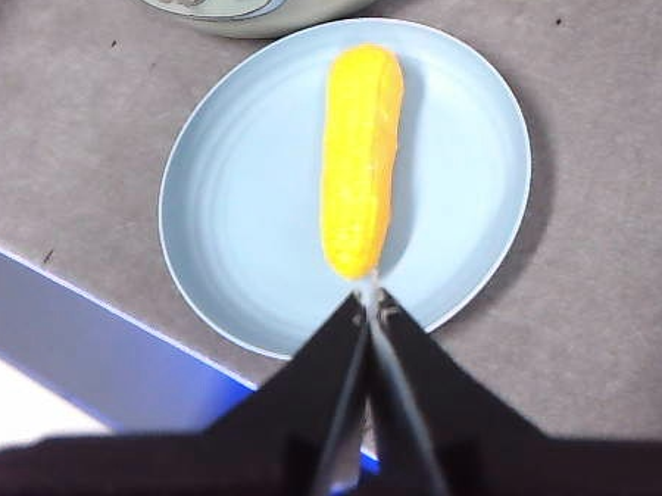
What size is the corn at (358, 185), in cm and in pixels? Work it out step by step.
True size ≈ 13.0 cm
Edge pixels: (353, 279), (367, 45)
Size in the image = √((367 - 353)² + (279 - 45)²) = 234 px
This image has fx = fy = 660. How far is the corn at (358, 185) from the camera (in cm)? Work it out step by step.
Distance from the camera = focal length × true size / size in the image = 660 × 13.0 / 234 = 36.7 cm
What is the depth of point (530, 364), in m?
0.309
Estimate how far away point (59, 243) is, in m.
0.404
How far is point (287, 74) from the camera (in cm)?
40.8
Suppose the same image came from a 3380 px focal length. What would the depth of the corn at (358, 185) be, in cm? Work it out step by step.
Distance from the camera = focal length × true size / size in the image = 3380 × 13.0 / 234 = 187.8 cm
